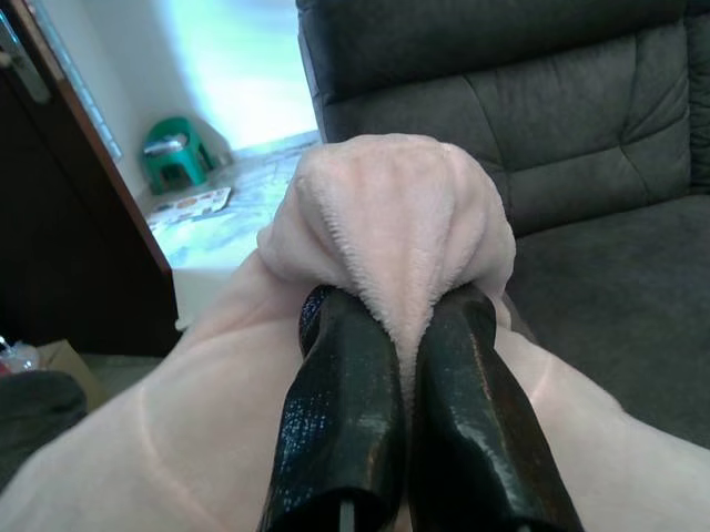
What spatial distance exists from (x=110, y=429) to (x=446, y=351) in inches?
3.63

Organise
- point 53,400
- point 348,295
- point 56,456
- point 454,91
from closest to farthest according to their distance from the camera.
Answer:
point 348,295, point 56,456, point 53,400, point 454,91

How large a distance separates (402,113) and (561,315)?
439 millimetres

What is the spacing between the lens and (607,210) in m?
0.846

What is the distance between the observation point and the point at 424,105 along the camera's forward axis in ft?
2.649

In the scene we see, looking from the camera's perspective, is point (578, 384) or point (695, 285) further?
point (695, 285)

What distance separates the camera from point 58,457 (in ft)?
0.366

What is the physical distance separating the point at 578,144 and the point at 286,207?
0.864 meters

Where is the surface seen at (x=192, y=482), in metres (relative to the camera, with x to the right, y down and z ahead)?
(-0.037, 0.050, 0.100)

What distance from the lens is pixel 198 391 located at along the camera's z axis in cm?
11.0

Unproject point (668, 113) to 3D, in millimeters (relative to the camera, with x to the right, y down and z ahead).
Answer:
(579, -274, 836)

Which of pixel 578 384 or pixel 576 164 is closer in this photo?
pixel 578 384

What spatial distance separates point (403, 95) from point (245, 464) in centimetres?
79.7

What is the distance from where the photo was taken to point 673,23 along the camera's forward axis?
2.709 ft

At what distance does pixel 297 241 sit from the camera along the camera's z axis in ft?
0.299

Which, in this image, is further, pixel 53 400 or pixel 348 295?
pixel 53 400

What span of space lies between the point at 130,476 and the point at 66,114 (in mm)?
1161

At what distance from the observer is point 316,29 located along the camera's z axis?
79.3 centimetres

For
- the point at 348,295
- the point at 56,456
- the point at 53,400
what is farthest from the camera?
the point at 53,400

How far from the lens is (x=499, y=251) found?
10.6 centimetres

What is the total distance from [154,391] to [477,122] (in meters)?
0.795

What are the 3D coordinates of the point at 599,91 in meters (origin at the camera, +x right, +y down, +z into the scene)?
(0.439, -0.309, 0.816)

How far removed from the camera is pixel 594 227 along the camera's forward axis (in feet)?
2.664
